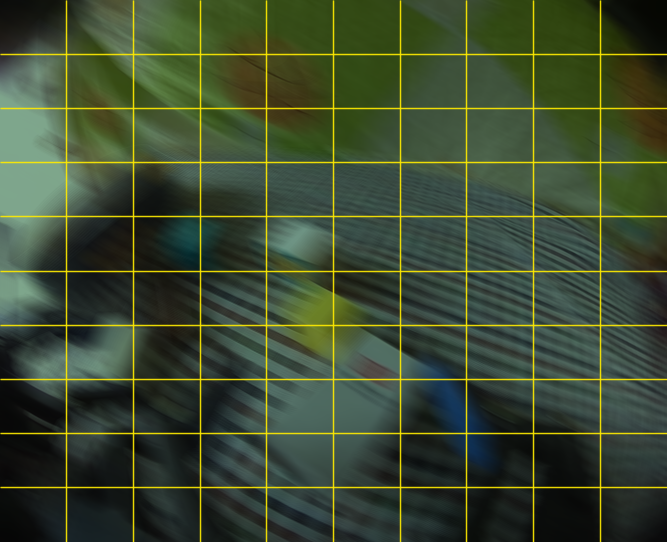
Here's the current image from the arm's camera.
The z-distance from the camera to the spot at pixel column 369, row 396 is 0.10 metres.
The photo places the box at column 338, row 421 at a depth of 0.09 metres.
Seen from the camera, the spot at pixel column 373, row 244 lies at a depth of 0.21 metres.
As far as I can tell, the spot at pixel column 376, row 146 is 0.32 metres from the camera.
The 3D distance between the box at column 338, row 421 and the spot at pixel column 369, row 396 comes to 0.02 metres.
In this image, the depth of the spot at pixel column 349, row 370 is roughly 0.11 metres.
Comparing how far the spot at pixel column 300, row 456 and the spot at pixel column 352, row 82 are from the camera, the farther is the spot at pixel column 352, row 82.
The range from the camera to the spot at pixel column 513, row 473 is 0.04 metres.
